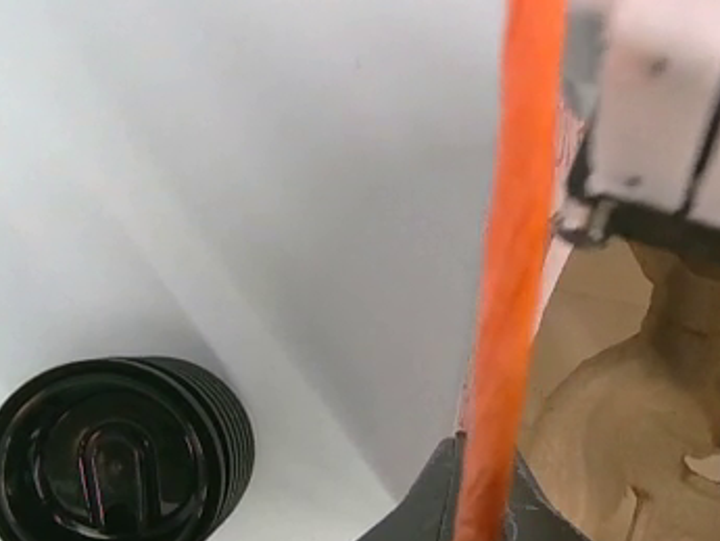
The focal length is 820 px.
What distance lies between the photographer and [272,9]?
422 mm

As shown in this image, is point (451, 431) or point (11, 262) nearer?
point (451, 431)

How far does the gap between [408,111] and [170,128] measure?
4.57 inches

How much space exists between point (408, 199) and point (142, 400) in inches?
6.23

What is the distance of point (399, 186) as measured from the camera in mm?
407

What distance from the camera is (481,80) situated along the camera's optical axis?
0.408 m

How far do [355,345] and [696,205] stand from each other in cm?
33.5

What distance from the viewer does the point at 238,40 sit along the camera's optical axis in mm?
423

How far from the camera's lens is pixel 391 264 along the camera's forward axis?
40.5cm

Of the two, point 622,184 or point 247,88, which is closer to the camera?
point 622,184

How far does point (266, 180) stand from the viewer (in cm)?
41.5

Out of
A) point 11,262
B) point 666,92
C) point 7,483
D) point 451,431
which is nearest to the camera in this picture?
point 666,92

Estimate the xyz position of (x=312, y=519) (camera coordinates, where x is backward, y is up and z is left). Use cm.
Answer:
(-39.8, -12.2, 2.3)

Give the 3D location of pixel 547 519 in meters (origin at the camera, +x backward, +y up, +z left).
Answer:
(-0.094, -0.030, -0.022)

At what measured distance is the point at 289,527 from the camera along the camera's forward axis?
1.309 ft

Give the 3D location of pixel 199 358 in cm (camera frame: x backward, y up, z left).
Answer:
(-41.1, -4.3, 7.7)

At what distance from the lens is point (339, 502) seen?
15.65 inches

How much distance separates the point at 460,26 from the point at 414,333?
0.502 feet

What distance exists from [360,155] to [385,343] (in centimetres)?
9.3

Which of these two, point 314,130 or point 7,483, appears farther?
point 314,130

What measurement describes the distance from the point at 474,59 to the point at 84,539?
279 mm

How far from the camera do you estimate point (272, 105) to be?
0.418 metres

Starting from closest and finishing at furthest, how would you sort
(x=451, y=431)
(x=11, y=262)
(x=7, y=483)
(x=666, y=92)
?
(x=666, y=92) < (x=7, y=483) < (x=451, y=431) < (x=11, y=262)
